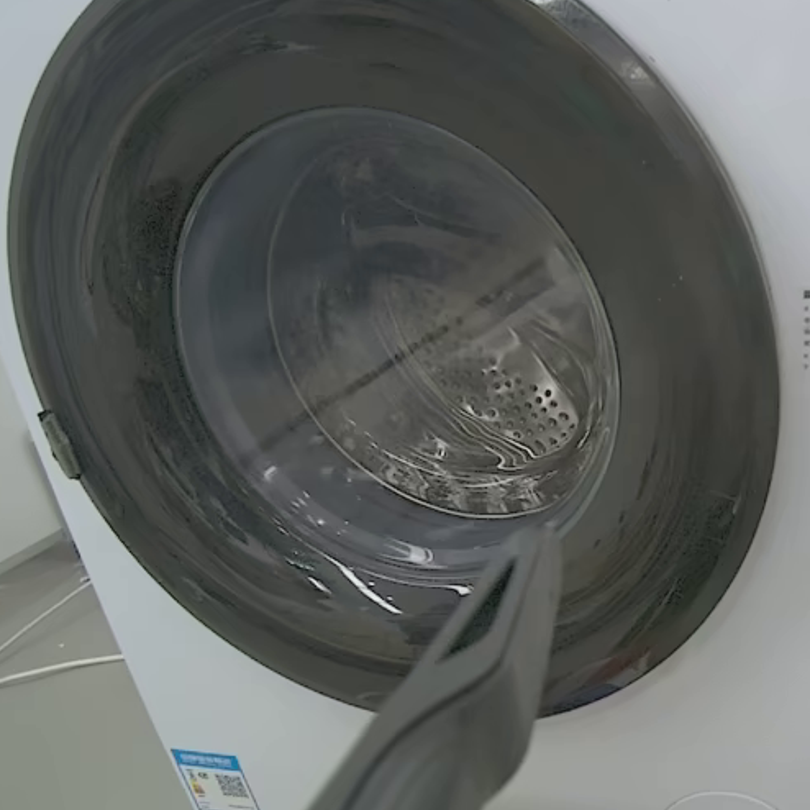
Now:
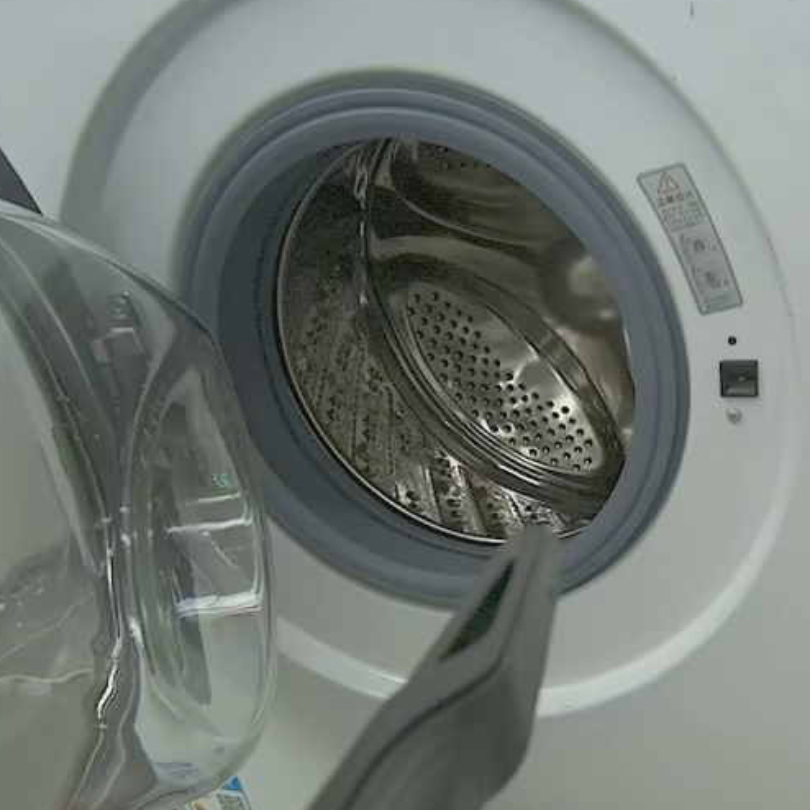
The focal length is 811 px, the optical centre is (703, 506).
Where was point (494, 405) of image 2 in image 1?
[477, 391]
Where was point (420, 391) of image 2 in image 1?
[405, 377]
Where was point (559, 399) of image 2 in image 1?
[542, 383]
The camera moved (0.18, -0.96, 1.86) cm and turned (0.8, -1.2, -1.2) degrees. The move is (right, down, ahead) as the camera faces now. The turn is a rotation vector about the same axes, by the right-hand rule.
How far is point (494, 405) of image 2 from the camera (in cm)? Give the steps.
Same point in image 1: (477, 391)
Lens distortion: small
With the camera's turn undone = (477, 391) rotated by (-0.8, 1.2, 1.2) degrees = (498, 399)
Parallax in y = 399 − 405 = -6 px, too small to triangulate
Estimated depth ≈ 91.9 cm
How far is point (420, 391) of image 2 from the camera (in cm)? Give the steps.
Same point in image 1: (405, 377)
Lens distortion: small
With the camera's turn undone = (405, 377) rotated by (-0.8, 1.2, 1.2) degrees = (427, 384)
Parallax in x = 427 − 420 = 7 px, too small to triangulate
Estimated depth ≈ 91.9 cm
